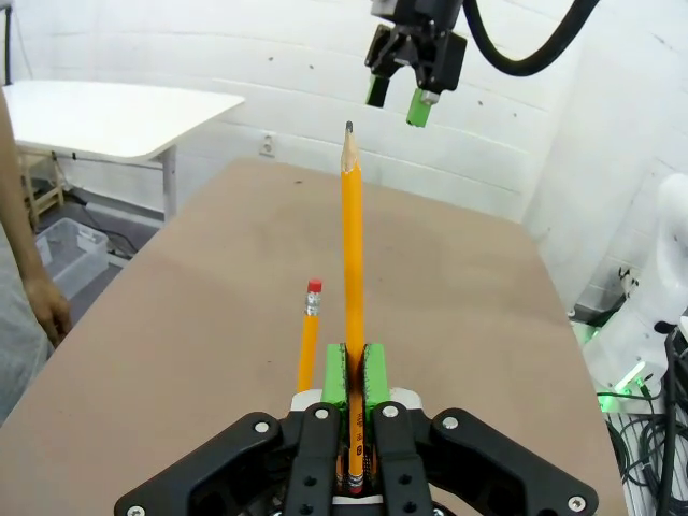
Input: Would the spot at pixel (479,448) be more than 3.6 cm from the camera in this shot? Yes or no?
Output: yes
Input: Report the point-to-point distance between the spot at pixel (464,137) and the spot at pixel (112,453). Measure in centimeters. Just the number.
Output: 158.3
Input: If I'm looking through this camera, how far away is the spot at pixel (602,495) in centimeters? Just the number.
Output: 27.3
